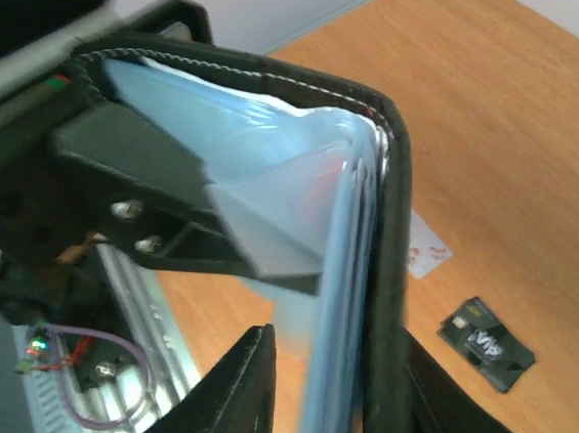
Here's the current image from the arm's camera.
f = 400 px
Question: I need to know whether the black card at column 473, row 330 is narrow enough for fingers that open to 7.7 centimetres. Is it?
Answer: Yes

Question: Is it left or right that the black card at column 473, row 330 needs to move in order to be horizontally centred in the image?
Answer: Left

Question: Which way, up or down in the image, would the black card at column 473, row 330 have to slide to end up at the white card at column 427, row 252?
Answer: Up

